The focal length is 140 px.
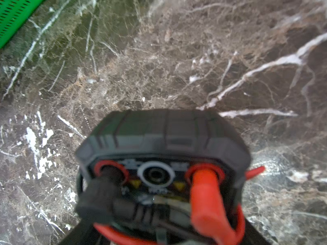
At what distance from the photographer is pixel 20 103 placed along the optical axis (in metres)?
0.281

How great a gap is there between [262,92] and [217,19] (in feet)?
0.271

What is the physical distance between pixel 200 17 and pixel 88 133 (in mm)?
215

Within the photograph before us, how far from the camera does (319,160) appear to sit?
4.95 inches

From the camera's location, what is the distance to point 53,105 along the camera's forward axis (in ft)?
0.804

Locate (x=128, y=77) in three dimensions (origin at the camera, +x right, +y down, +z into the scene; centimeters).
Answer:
(-4.7, -5.7, 18.4)

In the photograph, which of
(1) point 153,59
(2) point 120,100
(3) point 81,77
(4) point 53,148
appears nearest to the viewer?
(1) point 153,59

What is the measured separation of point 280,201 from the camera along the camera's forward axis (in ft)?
0.460

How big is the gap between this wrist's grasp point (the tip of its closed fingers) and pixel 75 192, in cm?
24.0

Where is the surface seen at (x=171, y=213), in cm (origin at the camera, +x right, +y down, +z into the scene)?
(0.3, 3.7, 5.9)

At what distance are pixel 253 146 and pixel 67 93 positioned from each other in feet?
0.912

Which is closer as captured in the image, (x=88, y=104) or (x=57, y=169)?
(x=88, y=104)

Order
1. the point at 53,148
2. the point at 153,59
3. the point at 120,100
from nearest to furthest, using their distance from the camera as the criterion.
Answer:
1. the point at 153,59
2. the point at 120,100
3. the point at 53,148

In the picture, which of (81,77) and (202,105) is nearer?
(202,105)

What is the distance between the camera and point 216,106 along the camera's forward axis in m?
0.151

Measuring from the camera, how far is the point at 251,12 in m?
0.130

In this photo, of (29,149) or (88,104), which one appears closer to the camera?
(88,104)

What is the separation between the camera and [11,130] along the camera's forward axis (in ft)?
1.008

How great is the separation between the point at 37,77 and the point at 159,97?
245 millimetres

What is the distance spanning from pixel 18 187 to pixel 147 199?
0.441 meters

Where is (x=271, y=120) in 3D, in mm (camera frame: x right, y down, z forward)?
(106, -2, 135)

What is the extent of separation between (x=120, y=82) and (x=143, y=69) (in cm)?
3.9

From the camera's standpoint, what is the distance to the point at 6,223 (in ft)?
1.232

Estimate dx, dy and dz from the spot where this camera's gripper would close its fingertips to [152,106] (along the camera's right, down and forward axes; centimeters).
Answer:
(-1.5, -7.0, 8.2)

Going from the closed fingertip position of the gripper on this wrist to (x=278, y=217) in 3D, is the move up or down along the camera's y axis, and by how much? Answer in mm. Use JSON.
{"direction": "down", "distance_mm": 41}

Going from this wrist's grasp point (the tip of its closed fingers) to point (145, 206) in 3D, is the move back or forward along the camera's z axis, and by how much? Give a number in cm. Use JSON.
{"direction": "back", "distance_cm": 3.9}

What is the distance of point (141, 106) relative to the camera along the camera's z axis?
0.182 meters
